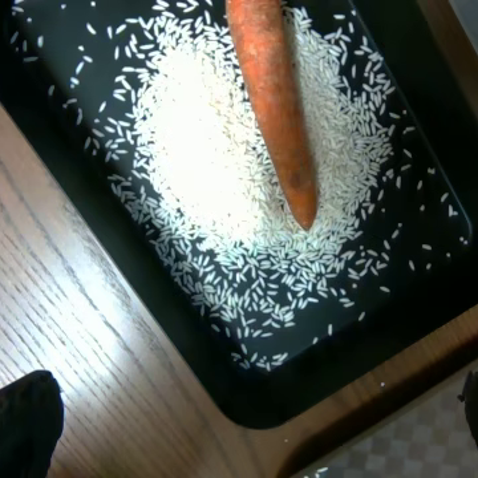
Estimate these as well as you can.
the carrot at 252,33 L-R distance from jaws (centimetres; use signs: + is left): 0.3
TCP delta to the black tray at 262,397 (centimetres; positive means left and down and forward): (-0.1, 12.1, 11.4)
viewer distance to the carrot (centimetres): 20.5
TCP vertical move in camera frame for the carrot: up
